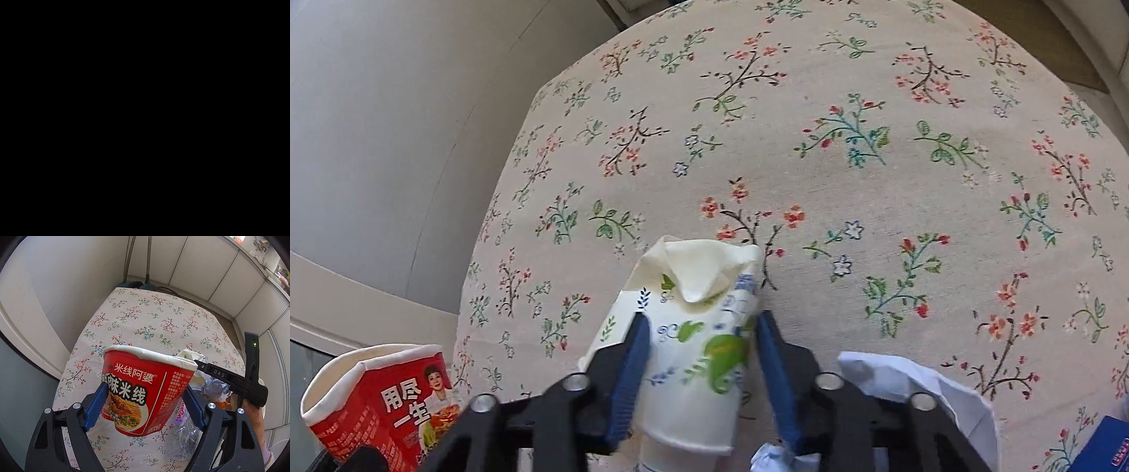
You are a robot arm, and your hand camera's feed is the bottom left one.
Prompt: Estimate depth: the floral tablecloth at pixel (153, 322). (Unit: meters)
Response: 0.316 m

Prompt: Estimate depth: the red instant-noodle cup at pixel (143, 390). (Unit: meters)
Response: 0.087 m

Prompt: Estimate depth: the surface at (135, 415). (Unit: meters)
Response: 0.089 m

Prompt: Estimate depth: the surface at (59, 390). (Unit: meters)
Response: 0.188 m

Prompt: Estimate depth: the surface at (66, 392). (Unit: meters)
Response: 0.191 m

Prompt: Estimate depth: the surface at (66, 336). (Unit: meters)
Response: 0.367 m

